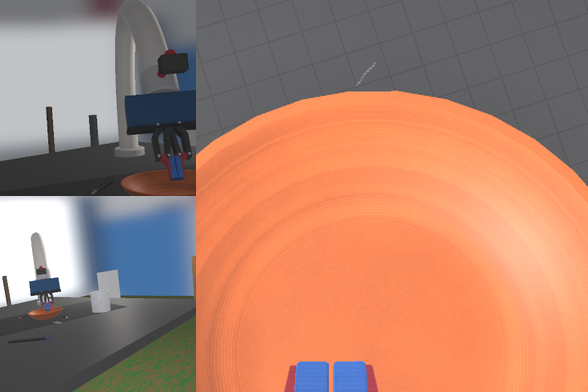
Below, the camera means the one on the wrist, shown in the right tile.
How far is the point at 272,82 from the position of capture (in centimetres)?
18.4

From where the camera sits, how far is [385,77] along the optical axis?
0.188m

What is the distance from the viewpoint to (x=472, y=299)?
0.181m

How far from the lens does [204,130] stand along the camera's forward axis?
0.594ft

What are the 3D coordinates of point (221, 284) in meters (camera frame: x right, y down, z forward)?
(-0.050, 0.026, 0.170)

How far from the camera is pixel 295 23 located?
0.186 metres

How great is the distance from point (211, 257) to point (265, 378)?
0.040 meters

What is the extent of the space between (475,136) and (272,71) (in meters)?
0.068

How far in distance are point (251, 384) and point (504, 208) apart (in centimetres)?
9.1

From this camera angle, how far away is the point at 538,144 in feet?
0.518

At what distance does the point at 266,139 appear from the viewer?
156mm

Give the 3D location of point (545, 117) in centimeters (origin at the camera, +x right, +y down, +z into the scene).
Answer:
(4.8, -2.5, 19.1)

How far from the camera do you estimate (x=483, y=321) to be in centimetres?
18.1

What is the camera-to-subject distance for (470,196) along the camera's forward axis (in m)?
0.174

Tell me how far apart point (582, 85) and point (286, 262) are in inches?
4.26

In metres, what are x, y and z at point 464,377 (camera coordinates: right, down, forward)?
(0.021, 0.054, 0.179)
